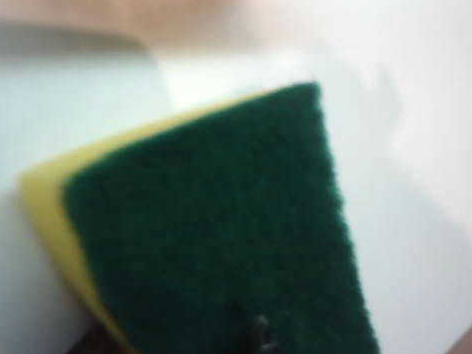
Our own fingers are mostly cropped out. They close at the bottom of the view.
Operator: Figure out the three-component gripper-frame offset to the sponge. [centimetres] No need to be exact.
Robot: Approximately 0 cm to the right, 1 cm up and 2 cm forward.
